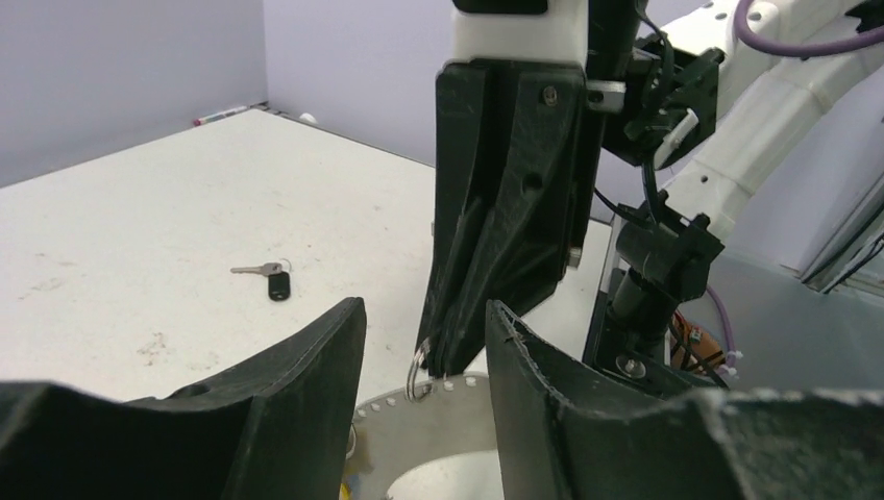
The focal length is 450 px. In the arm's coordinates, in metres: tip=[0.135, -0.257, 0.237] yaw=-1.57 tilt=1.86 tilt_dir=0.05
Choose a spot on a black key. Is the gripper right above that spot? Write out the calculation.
Black key: at (273, 281)
Where the gripper would land: below the picture
Gap right in the picture: about -0.141 m
Gap up in the picture: about 0.266 m
Picture right, in the arm's axes = (cos(yaw), sin(yaw)) = (cos(-1.57), sin(-1.57)) = (0.001, -1.000)
Picture up, in the arm's axes = (-sin(yaw), cos(yaw)) = (1.000, 0.001)
Move = gap right * picture right + gap up * picture up = -0.141 * (0.001, -1.000) + 0.266 * (1.000, 0.001) = (0.266, 0.141) m
Target = tip + move = (0.135, -0.257) + (0.266, 0.141) = (0.401, -0.116) m
Distance to move = sqrt(0.266^2 + 0.141^2) = 0.301 m
Lined up (within 0.02 m)? 0.301 >= 0.02, so no
